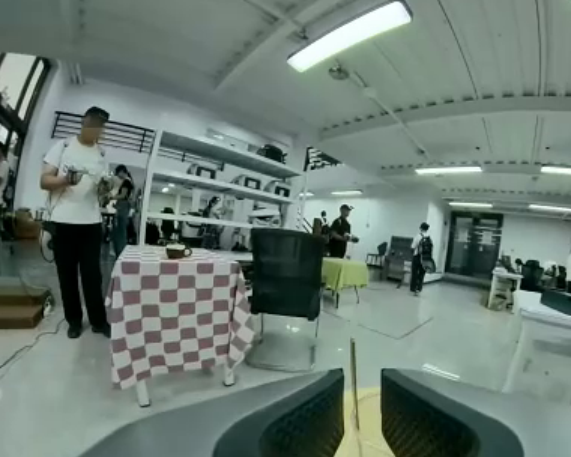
Query: Range to the surface at [456, 262]? I need it in meters. Tell me briefly.
Result: It's 4.88 metres away.
Query: Find how much deeper the surface at [412, 101] is than the surface at [298, 337] in this image. I need it in meters. Tell me briefly.
Result: About 0.55 metres further away.
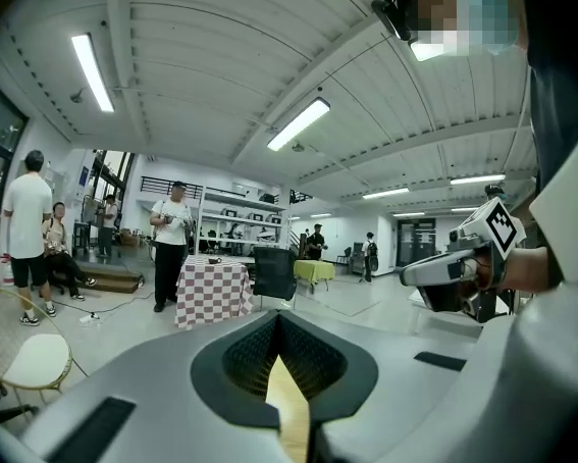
Query: Range to the checked table at [212, 291]? I need it in meters. Tell me briefly.
Result: It's 1.32 metres away.
Query: Find how much deeper the surface at [265, 205] is than the surface at [168, 208] in this image. I need it in meters. Tell me briefly.
Result: About 1.70 metres further away.
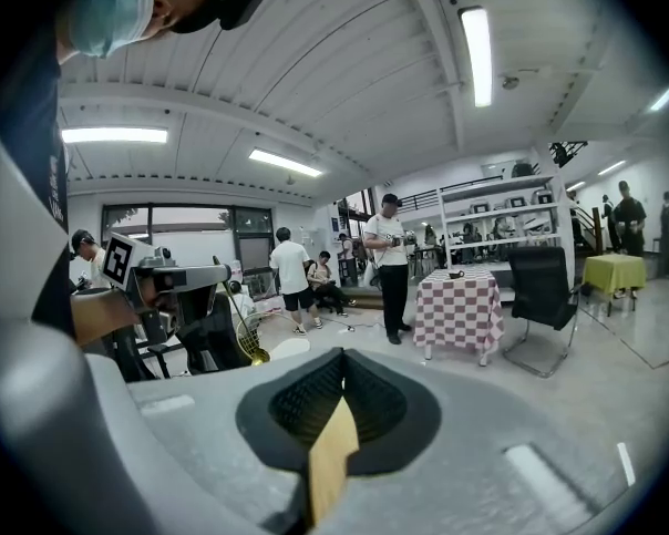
Query: Range to the surface at [463, 167]? I need it in meters. Tell me briefly.
Result: It's 5.63 metres away.
